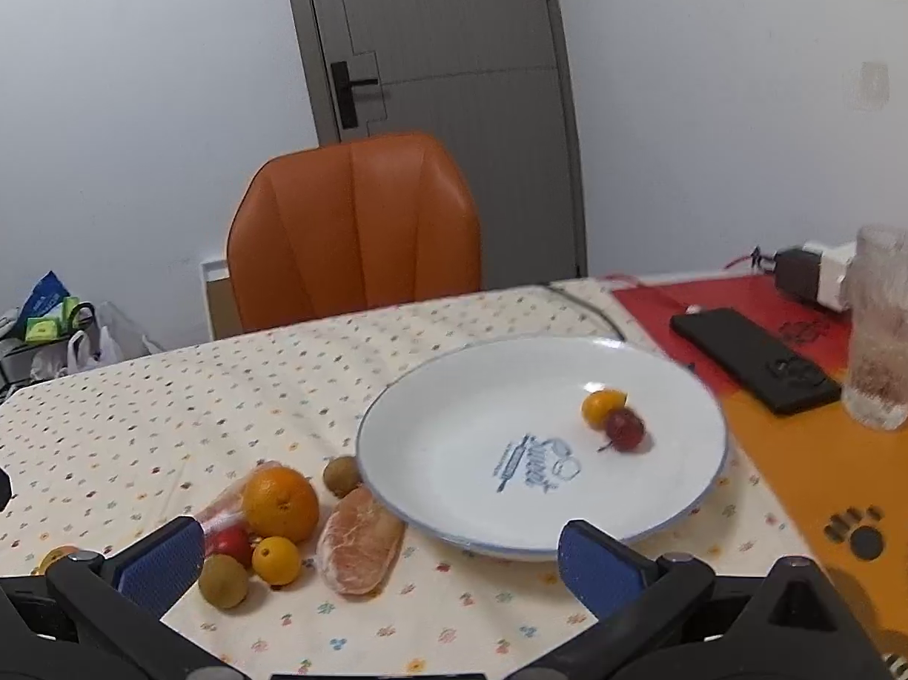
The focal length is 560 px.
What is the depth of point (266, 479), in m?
0.294
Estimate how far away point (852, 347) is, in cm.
28.0
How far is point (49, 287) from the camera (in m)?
1.895
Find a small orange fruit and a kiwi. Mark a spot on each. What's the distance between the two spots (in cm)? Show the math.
Small orange fruit: pixel (274, 558), depth ≈ 26.5 cm
Kiwi: pixel (224, 578), depth ≈ 25.6 cm
Offset across the image ≈ 2.6 cm
Depth offset = 26.5 - 25.6 = 0.9 cm
Distance = √(offset across the image² + depth offset²) = √(2.6² + 0.9²) = 2.8 cm
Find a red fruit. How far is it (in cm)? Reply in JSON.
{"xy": [233, 541], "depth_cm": 28.2}
